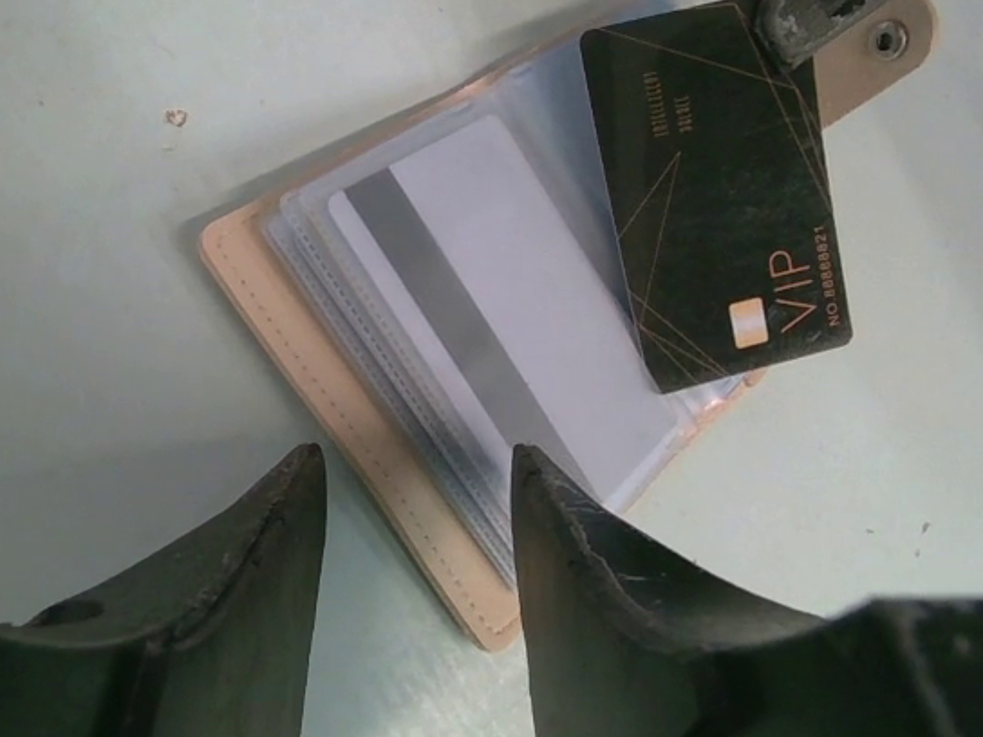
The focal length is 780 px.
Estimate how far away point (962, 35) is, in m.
0.292
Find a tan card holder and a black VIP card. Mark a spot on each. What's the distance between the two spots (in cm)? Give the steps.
Tan card holder: pixel (859, 69), depth ≈ 20.7 cm
Black VIP card: pixel (705, 111), depth ≈ 17.8 cm
Difference across the image ≈ 5.6 cm
Depth difference = 20.7 - 17.8 = 2.9 cm
Total distance = √(difference across the image² + depth difference²) = √(5.6² + 2.9²) = 6.3 cm
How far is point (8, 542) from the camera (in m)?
0.132
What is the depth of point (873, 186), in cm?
25.1
